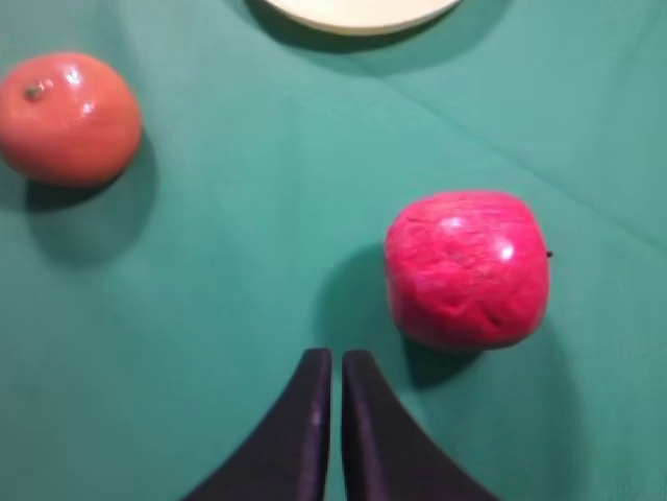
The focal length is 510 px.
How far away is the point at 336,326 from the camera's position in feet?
0.922

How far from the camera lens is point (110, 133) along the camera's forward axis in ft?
0.907

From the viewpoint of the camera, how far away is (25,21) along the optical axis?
349 millimetres

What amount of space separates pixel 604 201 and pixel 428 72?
12.8 centimetres

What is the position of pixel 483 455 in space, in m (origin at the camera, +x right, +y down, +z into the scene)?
(0.076, 0.107, 0.260)

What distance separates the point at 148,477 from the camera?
0.265 meters

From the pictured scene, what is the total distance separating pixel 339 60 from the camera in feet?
1.072

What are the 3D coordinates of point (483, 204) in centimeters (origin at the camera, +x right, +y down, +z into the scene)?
(6.5, -1.6, 22.1)

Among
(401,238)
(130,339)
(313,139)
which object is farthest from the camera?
(313,139)

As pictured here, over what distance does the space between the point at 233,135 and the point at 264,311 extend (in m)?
0.111

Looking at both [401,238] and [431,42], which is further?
[431,42]

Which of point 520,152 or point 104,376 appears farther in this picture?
point 520,152

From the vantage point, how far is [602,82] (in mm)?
313

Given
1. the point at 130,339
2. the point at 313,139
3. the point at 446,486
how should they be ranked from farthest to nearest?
the point at 313,139 > the point at 130,339 > the point at 446,486

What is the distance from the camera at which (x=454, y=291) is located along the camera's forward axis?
208mm

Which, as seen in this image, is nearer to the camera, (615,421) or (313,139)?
(615,421)

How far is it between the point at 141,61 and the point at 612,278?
12.24 inches

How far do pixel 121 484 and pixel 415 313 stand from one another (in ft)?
0.579

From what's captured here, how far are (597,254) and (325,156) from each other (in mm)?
162

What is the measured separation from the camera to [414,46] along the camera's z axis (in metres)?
0.327

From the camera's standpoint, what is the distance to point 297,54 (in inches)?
12.97

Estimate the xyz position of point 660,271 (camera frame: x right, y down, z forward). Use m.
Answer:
(0.177, 0.016, 0.280)

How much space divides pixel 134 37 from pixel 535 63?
0.256 metres
